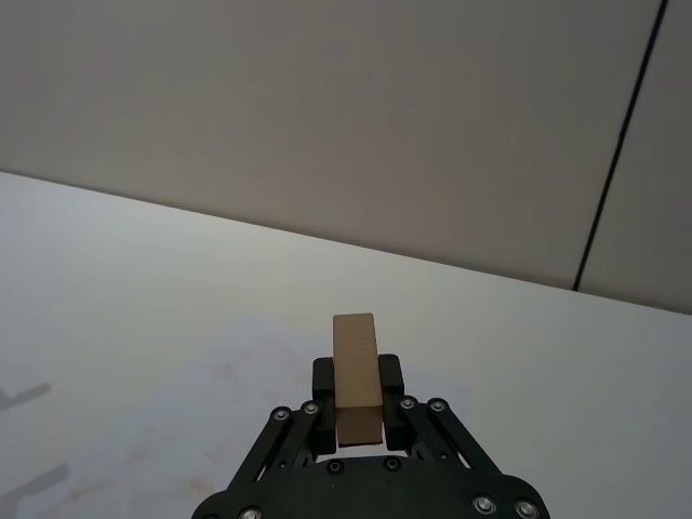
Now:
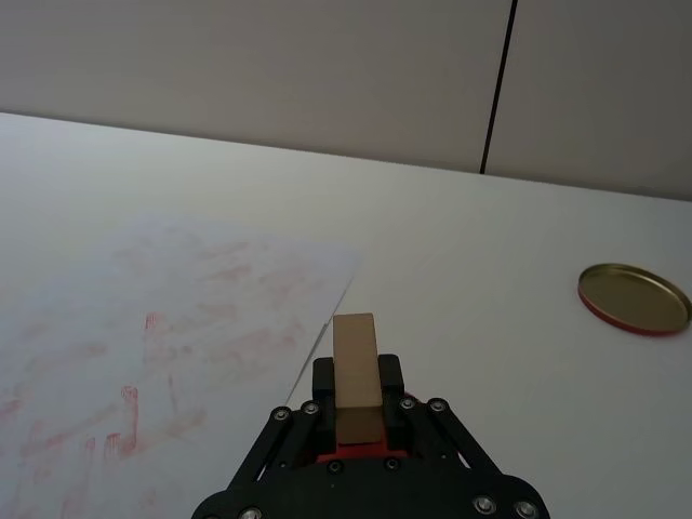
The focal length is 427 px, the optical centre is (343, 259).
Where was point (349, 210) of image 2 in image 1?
[442, 328]
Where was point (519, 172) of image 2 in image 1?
[617, 293]
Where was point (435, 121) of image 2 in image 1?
[528, 237]
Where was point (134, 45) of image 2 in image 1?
[234, 146]
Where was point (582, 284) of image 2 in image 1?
out of view
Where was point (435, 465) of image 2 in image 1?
on the gripper
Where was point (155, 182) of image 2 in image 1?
[244, 279]
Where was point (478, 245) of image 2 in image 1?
[586, 384]
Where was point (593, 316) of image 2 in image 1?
out of view
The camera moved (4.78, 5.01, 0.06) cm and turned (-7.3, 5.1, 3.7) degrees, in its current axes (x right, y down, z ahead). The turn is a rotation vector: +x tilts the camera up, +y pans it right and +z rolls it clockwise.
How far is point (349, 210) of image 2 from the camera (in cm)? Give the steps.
In image 1: (442, 328)
Lens distortion: small
Corrected for the turn = (442, 328) rotated by (7.3, -5.1, -3.7) degrees = (404, 267)
Parallax in y = 267 - 210 = 57 px
Pixels from centre = 267 - 259 = 8 px
Depth = (focal length * move down - pixels from centre * move ahead) / parallax = (427 * 5.01 - 8 * 0.06) / 57 = (2139.27 - 0.48) / 57 = 2138.79 / 57 = 37.5 cm
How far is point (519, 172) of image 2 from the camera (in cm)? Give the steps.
In image 1: (617, 293)
Lens distortion: small
Corrected for the turn = (617, 293) rotated by (7.3, -5.1, -3.7) degrees = (566, 222)
Parallax in y = 222 - 172 = 50 px
Pixels from centre = 222 - 259 = -37 px
Depth = (focal length * move down - pixels from centre * move ahead) / parallax = (427 * 5.01 - (-37) * 0.06) / 50 = (2139.27 - (-2.22)) / 50 = 2141.49 / 50 = 42.8 cm
